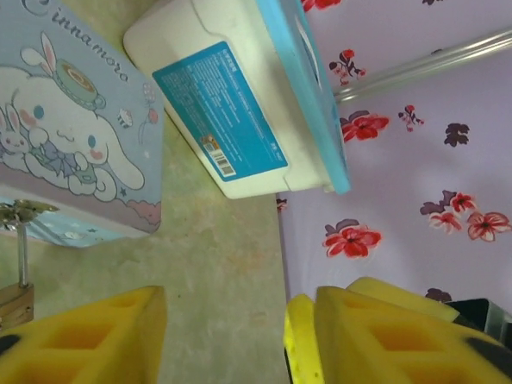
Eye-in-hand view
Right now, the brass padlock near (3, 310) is 164 mm from the gripper tips.
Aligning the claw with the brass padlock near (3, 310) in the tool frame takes 131 mm left and 83 mm down.
